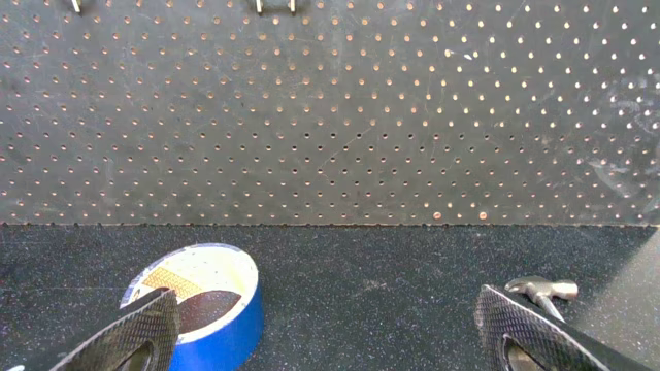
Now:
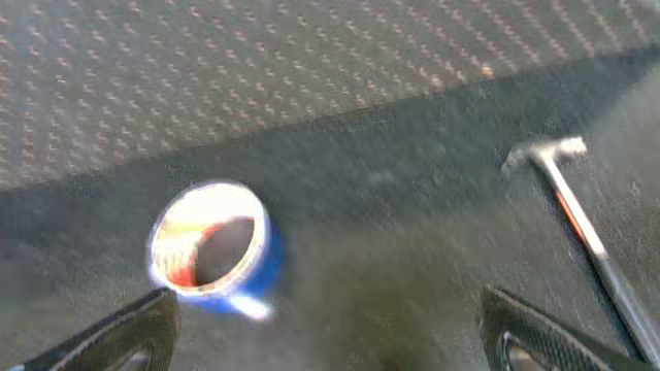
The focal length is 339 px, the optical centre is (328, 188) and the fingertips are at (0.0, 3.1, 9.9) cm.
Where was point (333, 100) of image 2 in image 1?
[343, 211]
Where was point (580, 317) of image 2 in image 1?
out of view
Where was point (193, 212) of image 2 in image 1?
[186, 269]
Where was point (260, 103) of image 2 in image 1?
[278, 199]
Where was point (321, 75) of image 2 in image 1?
[337, 186]
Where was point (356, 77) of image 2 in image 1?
[366, 195]
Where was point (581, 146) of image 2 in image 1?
[574, 289]
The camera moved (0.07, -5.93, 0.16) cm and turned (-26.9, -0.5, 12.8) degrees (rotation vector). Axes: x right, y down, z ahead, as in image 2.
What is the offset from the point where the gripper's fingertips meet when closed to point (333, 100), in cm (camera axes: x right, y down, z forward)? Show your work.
Same point in image 1: (343, 211)
Lens distortion: small
Corrected for the turn = (343, 211) rotated by (26.9, 0.5, -12.8) degrees = (333, 41)
Parallax in y = 41 - 100 = -59 px
Pixels from centre = 41 - 188 = -147 px
Depth = (focal length × move down - pixels from centre × move ahead) / parallax = (339 × (-5.93) - (-147) × 0.16) / (-59) = (-2010.27 - (-23.52)) / (-59) = -1986.75 / (-59) = 33.7 cm
Right of the camera = (x - centre x) × depth / focal length = (333 - 328) × 33.7 / 339 = 0.5 cm
Down from the camera = (y - centre y) × depth / focal length = (100 - 188) × 33.7 / 339 = -8.7 cm
From the fingertips = (right, down, depth) - fingertips = (0.5, -8.7, 33.7) - (0.0, 3.1, 9.9) = (0.5, -11.8, 23.8) cm
Between the fingers? no
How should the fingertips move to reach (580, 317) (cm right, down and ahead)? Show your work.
Same point in image 1: out of view, so can't triangulate
Depth ≈ 21.8 cm
Right of the camera ≈ 16.4 cm
Down from the camera ≈ 8.4 cm
From the fingertips = (right, down, depth) - fingertips = (16.4, 8.4, 21.8) - (0.0, 3.1, 9.9) = (16.4, 5.3, 11.9) cm
Between the fingers? no
